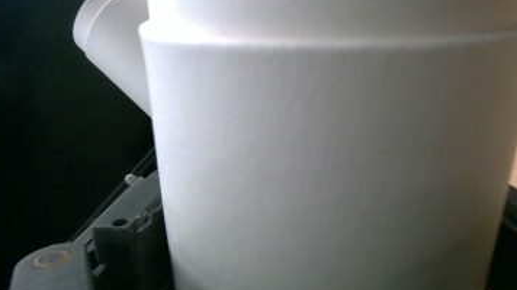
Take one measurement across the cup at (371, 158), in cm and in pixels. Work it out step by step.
Physical size ≈ 6.4 cm
Edges: (157, 158), (513, 158)
Size in pixels = 513 - 157 = 356 px
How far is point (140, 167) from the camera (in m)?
1.273
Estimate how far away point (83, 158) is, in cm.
116.7
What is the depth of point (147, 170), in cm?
129.7
